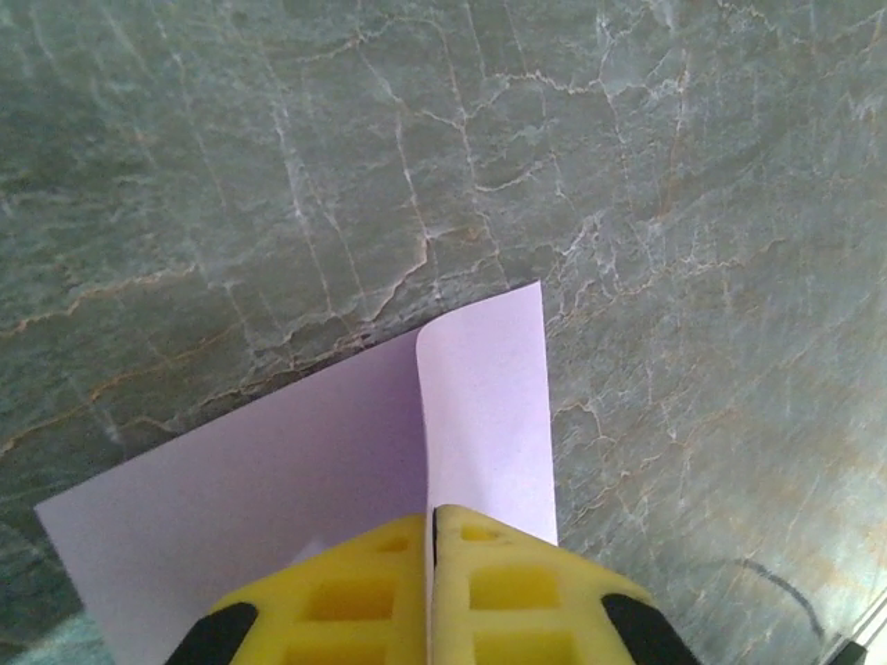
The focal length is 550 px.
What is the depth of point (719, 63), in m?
0.147
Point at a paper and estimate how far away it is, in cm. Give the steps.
Pixel: (319, 463)
Opposite edges: (68, 571), (548, 411)
Span in pixels = sqrt((548 - 68)^2 + (571 - 411)^2) = 506 px
Real span: about 10.0 cm
Distance from the camera = focal length * real span / span in pixels = 550 * 10.0 / 506 = 10.9 cm
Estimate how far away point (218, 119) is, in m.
0.078
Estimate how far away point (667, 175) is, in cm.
14.4
